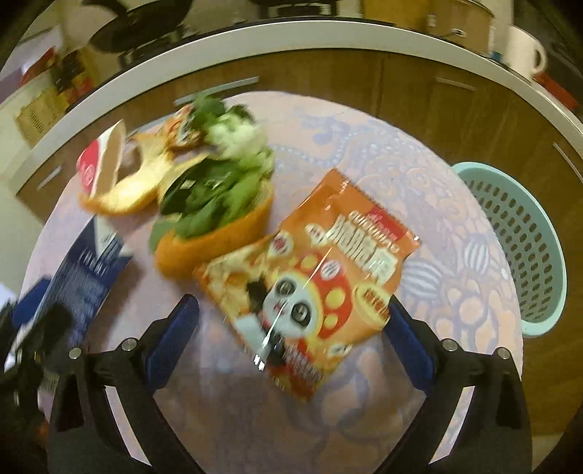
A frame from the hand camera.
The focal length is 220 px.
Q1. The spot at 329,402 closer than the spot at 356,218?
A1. yes

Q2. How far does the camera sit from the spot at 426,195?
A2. about 148 mm

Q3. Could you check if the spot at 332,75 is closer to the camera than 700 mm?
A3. yes

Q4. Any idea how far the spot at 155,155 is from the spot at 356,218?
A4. about 181 mm

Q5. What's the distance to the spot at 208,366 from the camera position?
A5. about 101 mm

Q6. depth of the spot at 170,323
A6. about 82 mm

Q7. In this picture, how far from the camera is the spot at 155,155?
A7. about 170 mm

